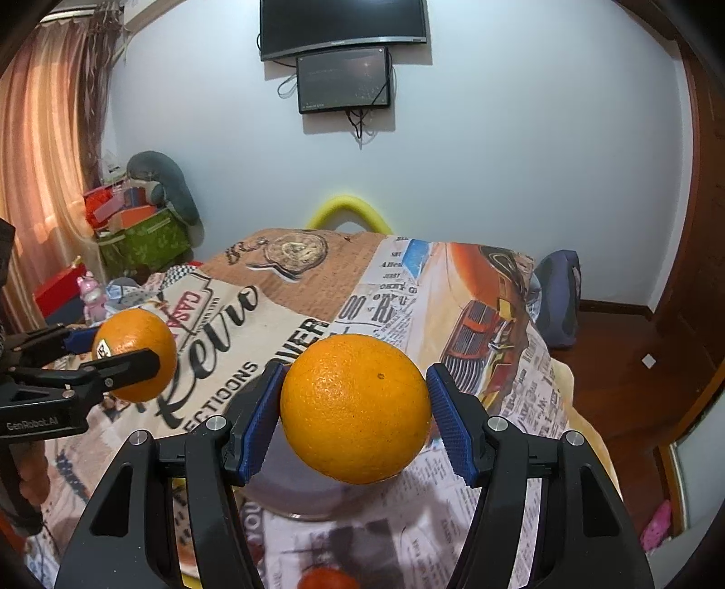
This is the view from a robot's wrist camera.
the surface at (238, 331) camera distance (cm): 40.6
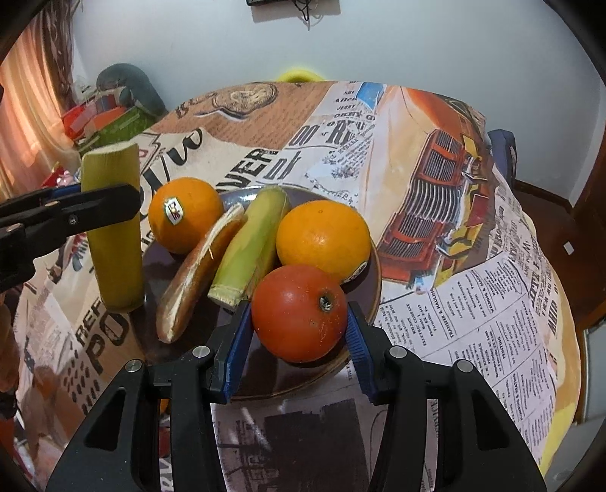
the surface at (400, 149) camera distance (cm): 24.3
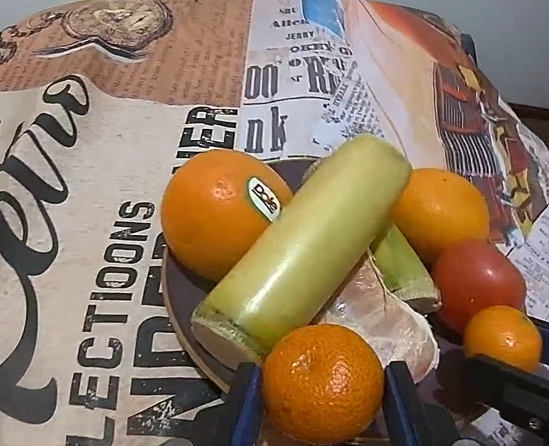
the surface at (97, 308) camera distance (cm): 18.4
